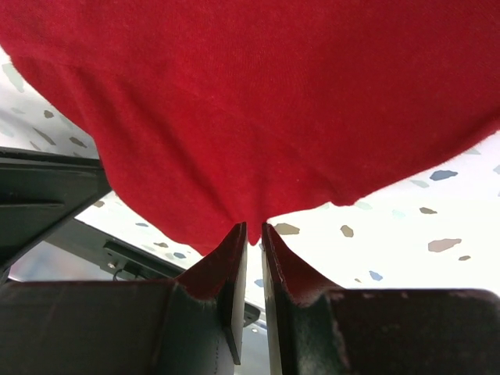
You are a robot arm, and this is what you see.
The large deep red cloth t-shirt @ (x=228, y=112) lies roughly 0.059 metres from the fingertips.
